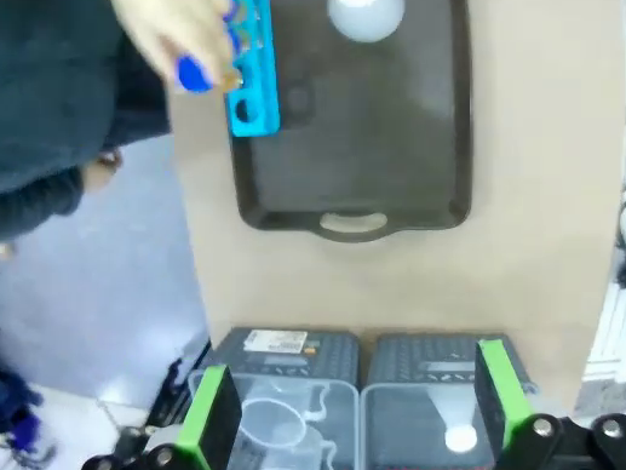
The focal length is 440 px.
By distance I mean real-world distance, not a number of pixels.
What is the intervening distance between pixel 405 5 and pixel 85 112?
0.424 meters

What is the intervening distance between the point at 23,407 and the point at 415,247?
9.688 ft

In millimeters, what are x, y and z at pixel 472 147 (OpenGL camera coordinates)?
(184, 101, -477)

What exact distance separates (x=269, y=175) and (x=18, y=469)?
3.366 meters

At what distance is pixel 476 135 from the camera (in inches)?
19.57

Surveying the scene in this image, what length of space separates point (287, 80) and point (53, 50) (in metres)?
0.289

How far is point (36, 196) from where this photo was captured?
1.747ft

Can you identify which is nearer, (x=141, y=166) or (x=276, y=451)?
(x=276, y=451)

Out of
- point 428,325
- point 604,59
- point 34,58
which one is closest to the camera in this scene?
point 34,58

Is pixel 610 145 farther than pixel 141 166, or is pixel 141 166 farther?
pixel 141 166

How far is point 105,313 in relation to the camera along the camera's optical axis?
1.883 m

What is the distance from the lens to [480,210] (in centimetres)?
53.0

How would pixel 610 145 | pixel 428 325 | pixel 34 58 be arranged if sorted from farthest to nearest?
1. pixel 428 325
2. pixel 610 145
3. pixel 34 58

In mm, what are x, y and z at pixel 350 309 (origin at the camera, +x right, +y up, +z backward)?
(53, -105, -612)

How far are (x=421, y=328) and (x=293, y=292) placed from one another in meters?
0.190

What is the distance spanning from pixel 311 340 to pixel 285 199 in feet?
0.656

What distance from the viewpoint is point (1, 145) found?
405 mm

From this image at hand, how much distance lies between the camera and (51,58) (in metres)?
0.425

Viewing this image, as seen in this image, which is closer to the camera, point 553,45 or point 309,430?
point 553,45

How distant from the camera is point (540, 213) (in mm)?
517

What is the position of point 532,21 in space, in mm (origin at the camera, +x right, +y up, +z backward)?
(260, 254, -434)

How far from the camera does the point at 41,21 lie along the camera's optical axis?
391 mm

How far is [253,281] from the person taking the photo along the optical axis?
621 mm
